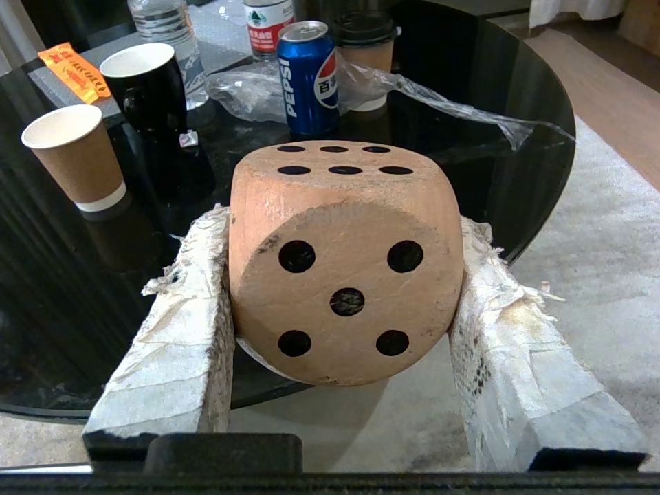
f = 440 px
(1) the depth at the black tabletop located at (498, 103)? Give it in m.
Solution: 0.576 metres, roughly.
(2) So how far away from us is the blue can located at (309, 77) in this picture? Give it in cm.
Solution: Looks like 50.3 centimetres.
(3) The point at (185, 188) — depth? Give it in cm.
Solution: Depth: 50.6 centimetres.
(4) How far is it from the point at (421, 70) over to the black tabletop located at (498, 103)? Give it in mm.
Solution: 136 millimetres or so.
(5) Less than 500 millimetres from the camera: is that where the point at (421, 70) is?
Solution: no
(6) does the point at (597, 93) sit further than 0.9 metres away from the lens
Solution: yes
